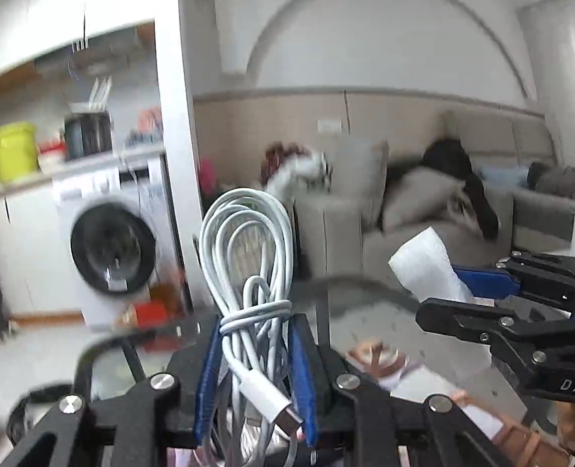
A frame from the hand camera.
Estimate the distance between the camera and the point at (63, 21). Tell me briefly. Looks like 1.11 m.
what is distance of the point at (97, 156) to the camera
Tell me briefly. 1.27 m, roughly.
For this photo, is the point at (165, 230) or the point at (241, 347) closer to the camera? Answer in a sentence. Pretty sure it's the point at (241, 347).
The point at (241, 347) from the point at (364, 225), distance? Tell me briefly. About 1.38 m.
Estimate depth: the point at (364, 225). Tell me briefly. About 1.43 m.
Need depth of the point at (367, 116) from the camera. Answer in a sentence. I'd say 2.01 m.
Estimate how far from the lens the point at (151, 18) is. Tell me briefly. Depth: 1.25 m.
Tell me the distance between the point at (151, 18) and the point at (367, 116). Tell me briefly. Around 1.53 m, point to point.
